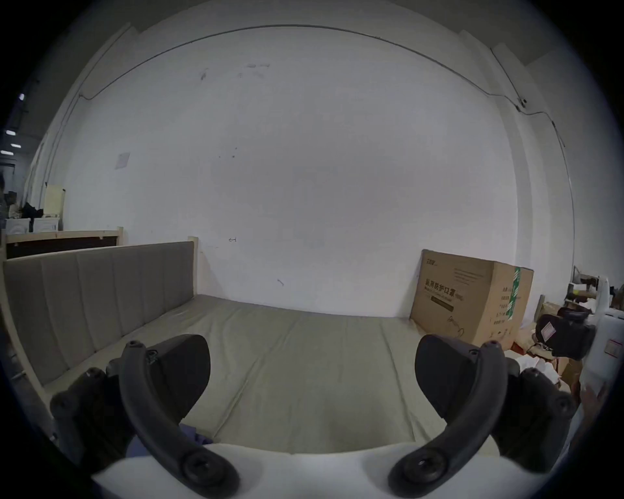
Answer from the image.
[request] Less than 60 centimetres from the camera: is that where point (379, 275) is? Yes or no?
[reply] No
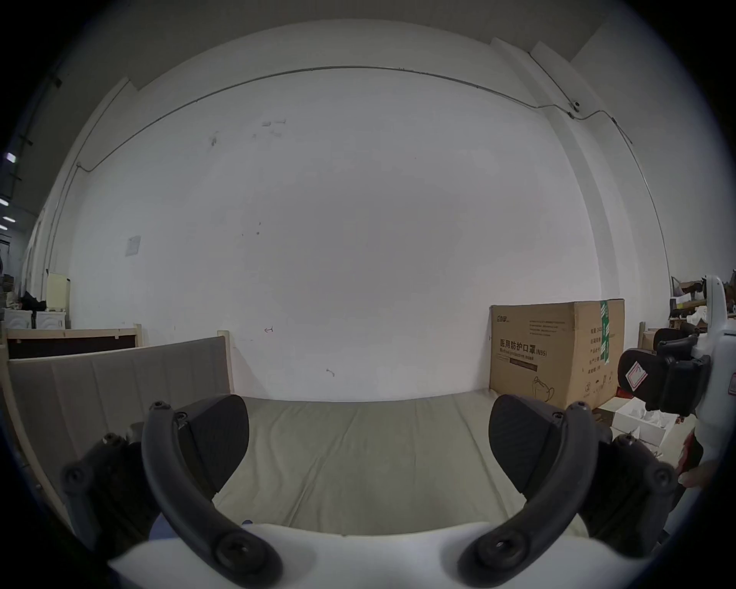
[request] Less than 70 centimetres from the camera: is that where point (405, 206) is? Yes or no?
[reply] No
